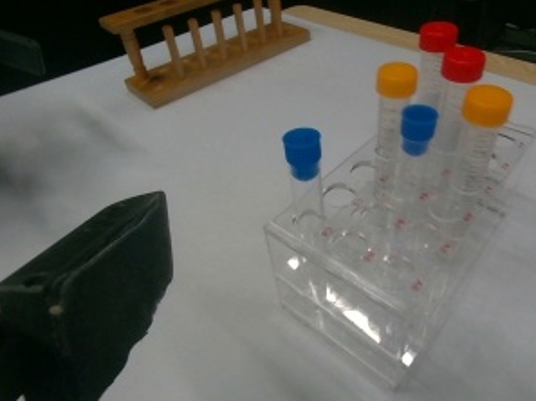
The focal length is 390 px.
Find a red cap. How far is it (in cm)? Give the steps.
Pixel: (462, 58)
Endpoints: (443, 64), (484, 64)
Apparent size = 484 - 443 = 41 px
Real size ≈ 2.0 cm
Distance from the camera = focal length · real size / apparent size = 390 · 2.0 / 41 = 19.0 cm
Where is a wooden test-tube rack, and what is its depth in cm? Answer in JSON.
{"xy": [159, 83], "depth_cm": 43.9}
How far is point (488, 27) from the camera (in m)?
1.630
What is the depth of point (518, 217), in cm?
28.2
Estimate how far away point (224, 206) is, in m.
0.306
